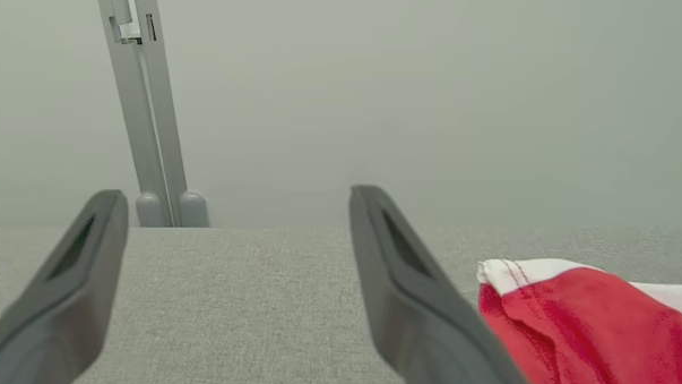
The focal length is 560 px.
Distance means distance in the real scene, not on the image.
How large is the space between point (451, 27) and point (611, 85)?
0.681ft

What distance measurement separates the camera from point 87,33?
69.4 centimetres

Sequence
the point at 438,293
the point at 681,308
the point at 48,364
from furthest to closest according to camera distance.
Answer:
1. the point at 681,308
2. the point at 438,293
3. the point at 48,364

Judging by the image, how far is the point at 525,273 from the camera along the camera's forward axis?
31.1cm

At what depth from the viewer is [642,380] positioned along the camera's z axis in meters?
0.25

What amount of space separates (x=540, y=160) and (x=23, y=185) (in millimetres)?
747

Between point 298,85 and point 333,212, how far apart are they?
0.20 metres

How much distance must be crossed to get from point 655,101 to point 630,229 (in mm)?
348

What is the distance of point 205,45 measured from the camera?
2.323 ft

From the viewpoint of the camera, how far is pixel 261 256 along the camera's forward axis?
434 millimetres

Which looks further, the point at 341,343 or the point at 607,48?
the point at 607,48

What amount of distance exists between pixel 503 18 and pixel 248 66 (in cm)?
31.5

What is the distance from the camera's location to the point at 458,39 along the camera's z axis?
71.9 cm

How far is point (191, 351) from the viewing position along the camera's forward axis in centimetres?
33.0

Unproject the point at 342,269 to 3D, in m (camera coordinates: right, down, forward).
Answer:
(0.000, 0.056, 0.420)

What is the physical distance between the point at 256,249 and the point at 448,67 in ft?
1.33

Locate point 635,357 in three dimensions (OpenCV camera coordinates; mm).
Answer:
(117, 67, 259)

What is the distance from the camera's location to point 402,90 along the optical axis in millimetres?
747

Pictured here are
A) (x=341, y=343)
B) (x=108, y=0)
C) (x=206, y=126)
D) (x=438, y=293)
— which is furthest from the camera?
(x=206, y=126)

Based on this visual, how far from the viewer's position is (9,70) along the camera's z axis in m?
0.71

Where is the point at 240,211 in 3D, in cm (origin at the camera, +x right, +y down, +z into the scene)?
(-14.9, 3.0, 82.6)

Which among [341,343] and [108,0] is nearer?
[341,343]

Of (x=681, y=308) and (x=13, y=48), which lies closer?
(x=681, y=308)
